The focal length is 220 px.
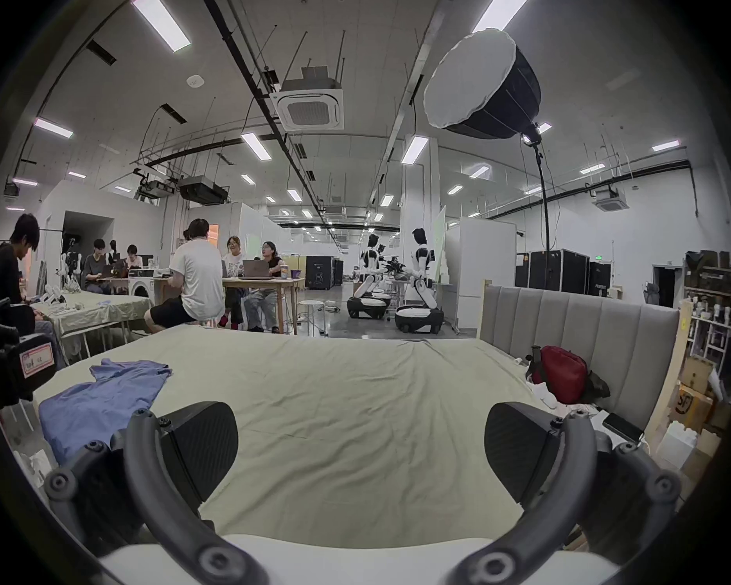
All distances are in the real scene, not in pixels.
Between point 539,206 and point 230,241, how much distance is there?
8398 mm

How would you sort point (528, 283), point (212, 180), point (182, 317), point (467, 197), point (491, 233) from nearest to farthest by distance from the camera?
point (182, 317)
point (491, 233)
point (528, 283)
point (212, 180)
point (467, 197)

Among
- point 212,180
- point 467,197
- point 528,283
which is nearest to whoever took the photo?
point 528,283

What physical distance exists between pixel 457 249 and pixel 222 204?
23.400ft

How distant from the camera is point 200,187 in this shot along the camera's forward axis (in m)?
4.833

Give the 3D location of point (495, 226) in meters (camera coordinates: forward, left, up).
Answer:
(2.976, -2.005, 1.016)

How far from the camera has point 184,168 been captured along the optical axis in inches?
192.97

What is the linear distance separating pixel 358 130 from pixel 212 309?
6169 millimetres

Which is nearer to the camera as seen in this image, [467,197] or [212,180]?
[212,180]

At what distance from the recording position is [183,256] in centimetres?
136.0

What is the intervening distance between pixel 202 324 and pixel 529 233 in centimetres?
876.1

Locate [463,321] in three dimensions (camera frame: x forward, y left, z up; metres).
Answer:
(3.171, -1.491, -0.445)

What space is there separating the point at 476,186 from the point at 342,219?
519.8 centimetres

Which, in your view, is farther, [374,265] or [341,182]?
[341,182]

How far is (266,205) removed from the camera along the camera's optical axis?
7689 mm

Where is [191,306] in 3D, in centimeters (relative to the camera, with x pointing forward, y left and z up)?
(137.8, 134.8, -10.6)

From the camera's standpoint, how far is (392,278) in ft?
14.063

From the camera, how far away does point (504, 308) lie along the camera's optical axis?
1.042m

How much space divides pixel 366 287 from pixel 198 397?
3.609m

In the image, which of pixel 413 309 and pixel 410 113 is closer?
pixel 413 309

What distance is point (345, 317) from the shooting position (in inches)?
160.60

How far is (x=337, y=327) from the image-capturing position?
11.061ft

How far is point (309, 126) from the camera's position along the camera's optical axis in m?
2.897
